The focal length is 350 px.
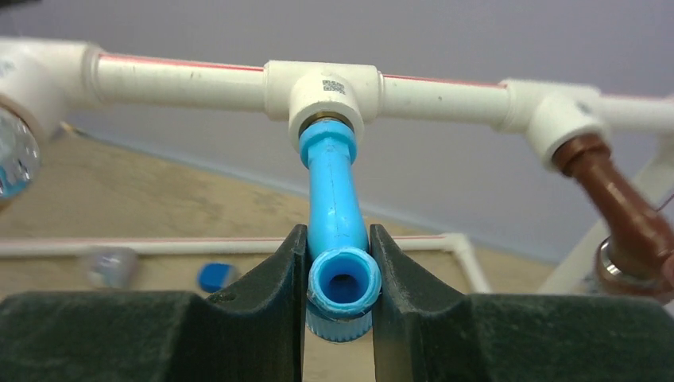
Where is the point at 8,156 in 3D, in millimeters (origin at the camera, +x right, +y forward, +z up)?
(-148, 151, 18)

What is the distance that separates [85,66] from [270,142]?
1.618 feet

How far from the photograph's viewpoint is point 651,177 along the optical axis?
268mm

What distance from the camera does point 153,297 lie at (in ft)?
0.113

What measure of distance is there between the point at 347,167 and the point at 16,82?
0.499ft

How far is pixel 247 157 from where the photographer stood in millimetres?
694

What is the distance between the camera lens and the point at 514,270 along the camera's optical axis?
0.621 metres

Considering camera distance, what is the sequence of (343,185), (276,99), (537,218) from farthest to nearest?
(537,218)
(276,99)
(343,185)

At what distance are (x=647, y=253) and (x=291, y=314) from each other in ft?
0.543

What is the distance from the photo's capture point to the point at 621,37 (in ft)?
1.403

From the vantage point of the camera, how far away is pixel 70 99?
0.166 metres

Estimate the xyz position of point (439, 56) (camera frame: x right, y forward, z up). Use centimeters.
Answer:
(13.8, 49.3, 20.1)

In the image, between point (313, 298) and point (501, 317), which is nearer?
point (501, 317)

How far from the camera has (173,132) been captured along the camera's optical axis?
707mm

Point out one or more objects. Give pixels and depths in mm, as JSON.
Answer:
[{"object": "blue faucet", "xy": [334, 192], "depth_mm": 136}]

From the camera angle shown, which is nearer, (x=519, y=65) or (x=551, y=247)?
(x=519, y=65)

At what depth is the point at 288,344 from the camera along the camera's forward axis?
79mm

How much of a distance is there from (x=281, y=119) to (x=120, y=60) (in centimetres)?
8.5
